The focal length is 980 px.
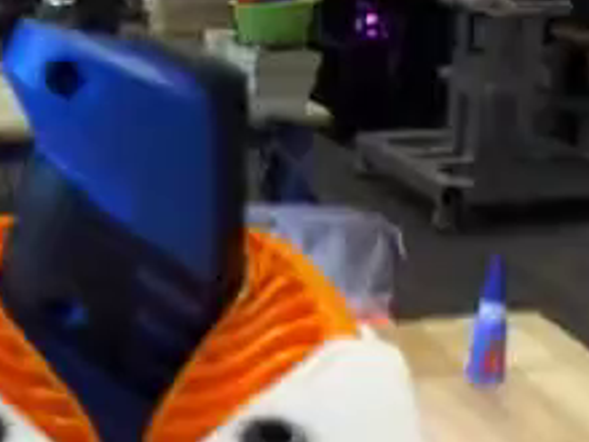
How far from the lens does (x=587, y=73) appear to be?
12.710ft

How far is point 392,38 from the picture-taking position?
4034mm

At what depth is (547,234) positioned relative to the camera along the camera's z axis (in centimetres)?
347.3

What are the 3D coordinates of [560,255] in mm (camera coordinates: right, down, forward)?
(804, 103, 3284)

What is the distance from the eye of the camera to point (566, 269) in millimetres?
3160

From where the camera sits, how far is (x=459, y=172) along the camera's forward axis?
353.8cm

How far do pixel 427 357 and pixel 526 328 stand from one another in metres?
0.128

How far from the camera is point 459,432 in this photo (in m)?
0.835

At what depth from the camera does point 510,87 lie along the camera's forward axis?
3502 millimetres

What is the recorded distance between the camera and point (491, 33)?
3.438 metres

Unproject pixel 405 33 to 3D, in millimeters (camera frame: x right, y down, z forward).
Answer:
(427, -746, 4016)

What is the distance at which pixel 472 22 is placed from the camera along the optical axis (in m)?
3.501

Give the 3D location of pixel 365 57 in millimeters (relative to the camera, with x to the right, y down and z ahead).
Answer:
(278, -669, 4103)
